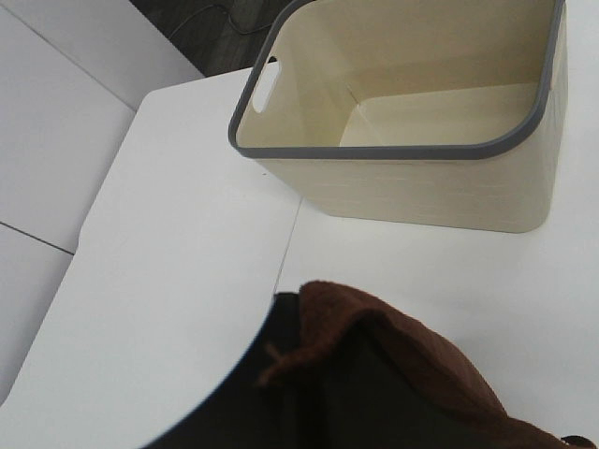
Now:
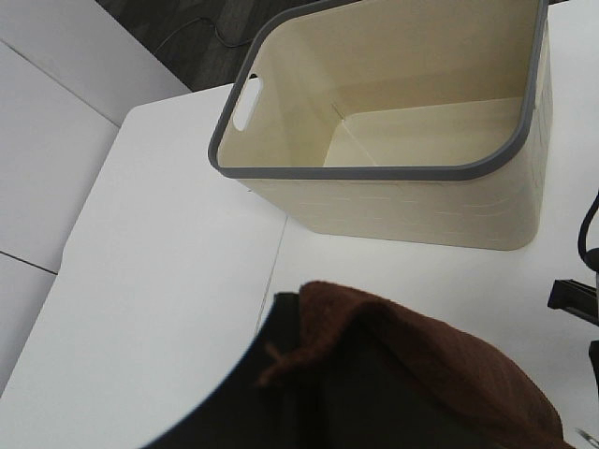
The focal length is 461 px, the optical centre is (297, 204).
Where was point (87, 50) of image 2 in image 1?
[105, 34]
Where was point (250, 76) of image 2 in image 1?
[269, 59]
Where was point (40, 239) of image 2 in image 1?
[59, 219]
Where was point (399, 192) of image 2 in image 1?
[414, 172]
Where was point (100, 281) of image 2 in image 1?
[117, 259]
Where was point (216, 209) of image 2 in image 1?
[231, 191]
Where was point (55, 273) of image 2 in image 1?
[72, 254]
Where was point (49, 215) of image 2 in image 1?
[67, 195]
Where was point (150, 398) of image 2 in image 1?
[166, 370]
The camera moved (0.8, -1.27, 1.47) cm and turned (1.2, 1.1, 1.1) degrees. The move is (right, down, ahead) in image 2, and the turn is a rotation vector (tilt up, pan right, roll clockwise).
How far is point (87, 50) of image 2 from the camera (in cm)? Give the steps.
Same point in image 1: (105, 34)
Lens distortion: small
Corrected for the turn = (105, 34) rotated by (-1.2, -1.1, -1.1) degrees = (93, 47)
Parallax in x = 93 − 87 = 6 px, too small to triangulate
Depth ≈ 124.2 cm
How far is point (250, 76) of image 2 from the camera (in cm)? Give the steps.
Same point in image 1: (269, 59)
Lens distortion: small
Corrected for the turn = (269, 59) rotated by (-1.2, -1.1, -1.1) degrees = (258, 70)
Parallax in x = 258 − 250 = 8 px, too small to triangulate
Depth ≈ 63.5 cm
